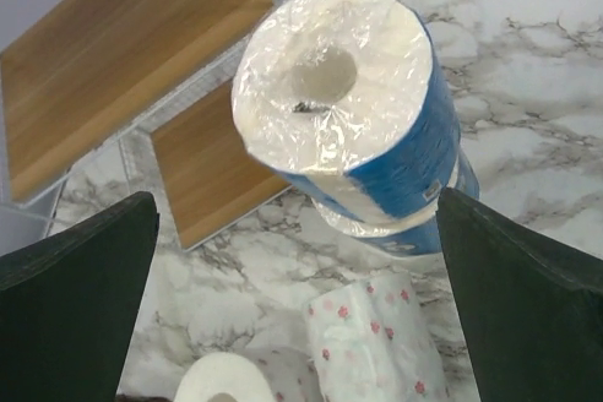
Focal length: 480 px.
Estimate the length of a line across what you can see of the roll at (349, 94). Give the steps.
Physical span ≈ 13.9 cm
Endpoints: (255, 30), (452, 165)
Span in pixels = √((452 - 255)² + (165 - 30)²) = 239 px
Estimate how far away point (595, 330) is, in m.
0.06
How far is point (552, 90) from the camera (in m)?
0.51
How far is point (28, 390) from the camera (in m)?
0.08
